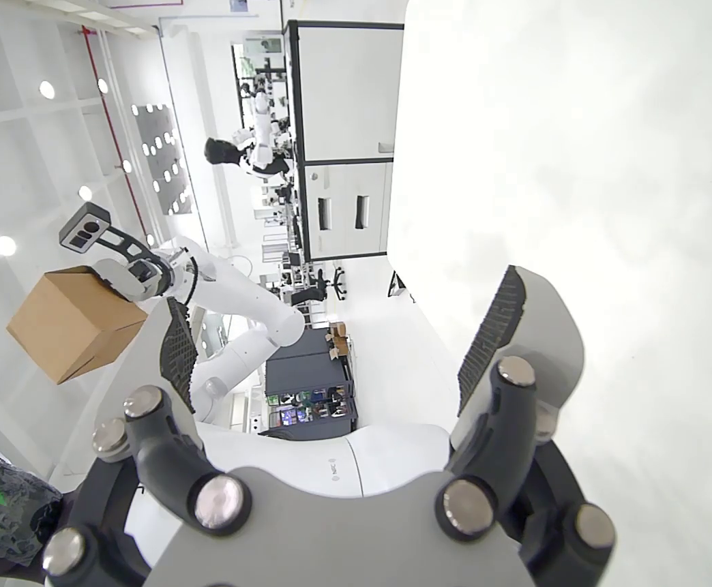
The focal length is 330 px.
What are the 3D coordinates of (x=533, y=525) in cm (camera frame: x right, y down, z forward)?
(3.9, 5.2, 7.2)

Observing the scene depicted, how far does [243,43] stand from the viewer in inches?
213.06

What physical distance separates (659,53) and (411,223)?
53.1cm

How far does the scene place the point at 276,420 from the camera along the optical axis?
5531 millimetres

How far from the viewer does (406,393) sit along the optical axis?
3300 millimetres

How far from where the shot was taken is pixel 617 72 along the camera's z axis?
0.820 ft

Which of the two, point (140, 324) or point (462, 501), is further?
point (140, 324)

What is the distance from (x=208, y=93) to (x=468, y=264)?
710.6cm

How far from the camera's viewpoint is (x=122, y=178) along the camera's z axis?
5886mm

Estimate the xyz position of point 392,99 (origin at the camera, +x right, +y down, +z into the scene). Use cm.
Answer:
(10.5, -57.8, 94.6)

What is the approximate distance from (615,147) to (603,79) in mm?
62

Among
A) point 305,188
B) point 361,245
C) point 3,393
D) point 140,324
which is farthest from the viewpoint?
point 3,393

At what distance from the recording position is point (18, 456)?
3431 mm

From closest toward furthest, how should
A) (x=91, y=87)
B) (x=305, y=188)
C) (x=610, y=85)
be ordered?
1. (x=610, y=85)
2. (x=305, y=188)
3. (x=91, y=87)

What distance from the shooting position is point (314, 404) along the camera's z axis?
5.629 m

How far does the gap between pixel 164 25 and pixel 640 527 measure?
7854mm

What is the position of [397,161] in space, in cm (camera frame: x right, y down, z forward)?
(9.5, -31.6, 77.1)

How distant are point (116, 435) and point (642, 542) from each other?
42.0 cm

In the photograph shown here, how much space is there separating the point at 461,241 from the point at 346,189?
2.126 feet

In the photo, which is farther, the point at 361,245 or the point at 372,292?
the point at 372,292

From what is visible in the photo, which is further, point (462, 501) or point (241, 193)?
point (241, 193)

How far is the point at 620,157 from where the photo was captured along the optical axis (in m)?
0.261

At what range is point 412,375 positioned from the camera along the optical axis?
10.164 ft
